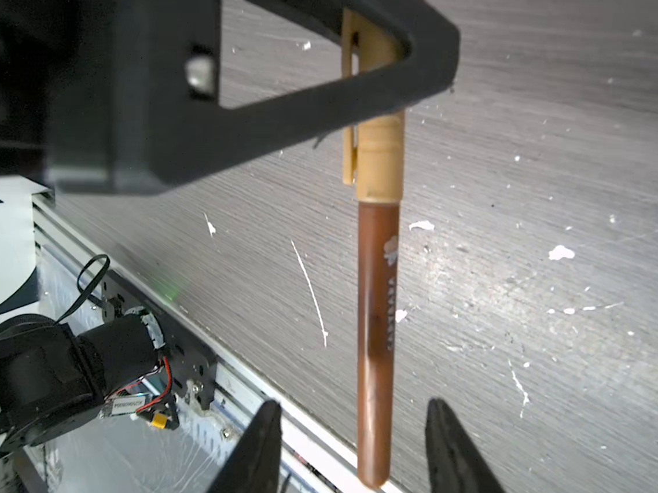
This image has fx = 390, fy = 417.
> How far is the fingertip position from the brown pen at pixel (371, 153)? Report lengths in meters. A rough figure will do. Just the number.
0.06
